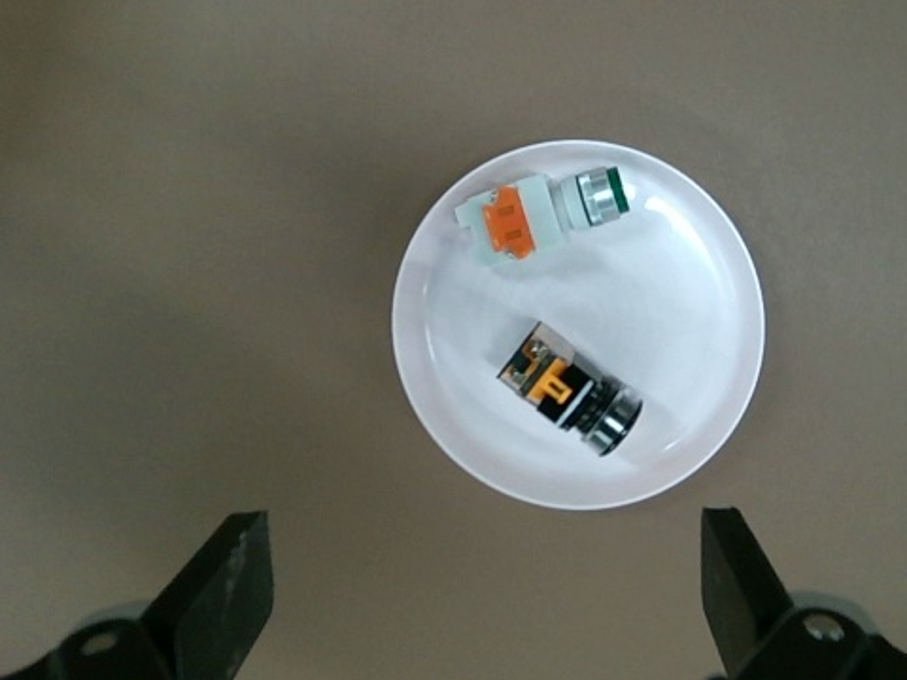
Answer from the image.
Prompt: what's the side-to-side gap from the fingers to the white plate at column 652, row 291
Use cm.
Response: 7.3 centimetres right.

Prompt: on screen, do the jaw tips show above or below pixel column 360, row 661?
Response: Above.

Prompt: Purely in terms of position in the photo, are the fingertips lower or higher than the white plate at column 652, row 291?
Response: Lower.

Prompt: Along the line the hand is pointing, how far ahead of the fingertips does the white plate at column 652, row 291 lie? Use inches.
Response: 8.1 inches.

